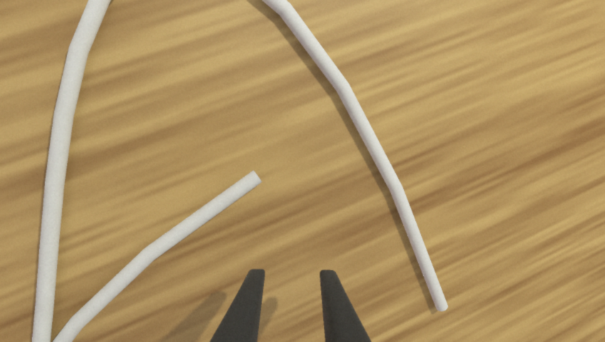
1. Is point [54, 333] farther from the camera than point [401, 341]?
no
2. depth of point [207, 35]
12.5 cm
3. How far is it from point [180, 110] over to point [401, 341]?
13.0 cm
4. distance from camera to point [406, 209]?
15.1 cm
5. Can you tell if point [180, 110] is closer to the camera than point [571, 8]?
yes
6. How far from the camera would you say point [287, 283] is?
14.9 cm
